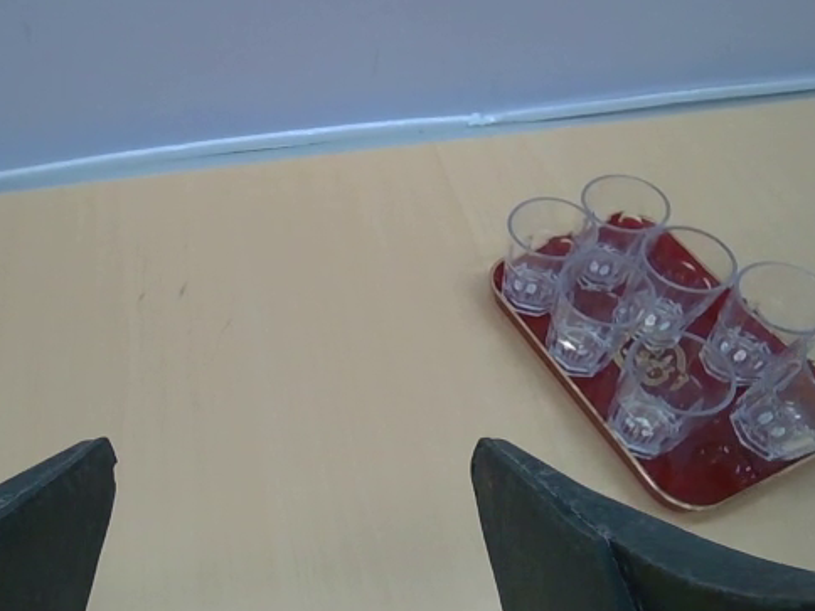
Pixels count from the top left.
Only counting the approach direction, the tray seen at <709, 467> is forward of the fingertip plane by 15cm.
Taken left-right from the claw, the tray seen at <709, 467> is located 27cm to the right.
